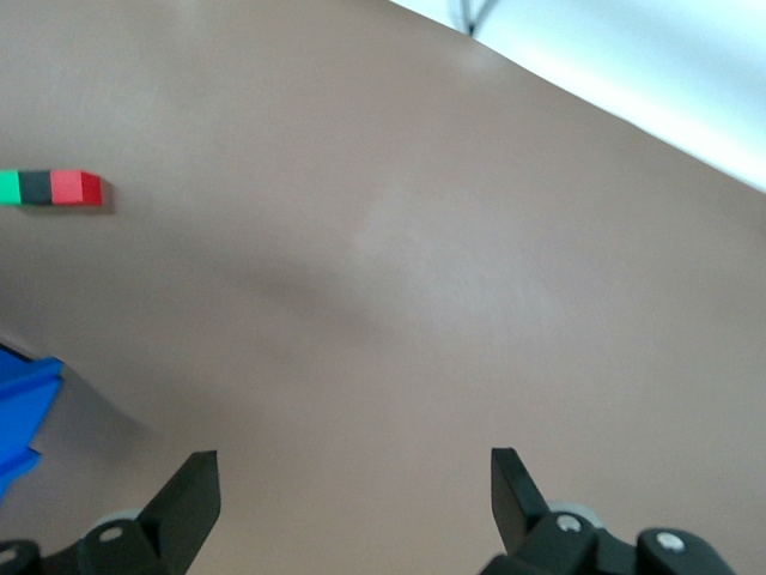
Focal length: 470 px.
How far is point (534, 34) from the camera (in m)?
0.505
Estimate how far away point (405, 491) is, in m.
0.567
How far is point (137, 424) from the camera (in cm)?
56.7
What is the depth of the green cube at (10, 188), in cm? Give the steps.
Real size ~ 3.6 cm
Opposite edges: (10, 171), (10, 204)
Size in pixels = 204 - 171 = 33 px
Distance = focal length * real size / size in pixels = 470 * 3.6 / 33 = 51.3 cm
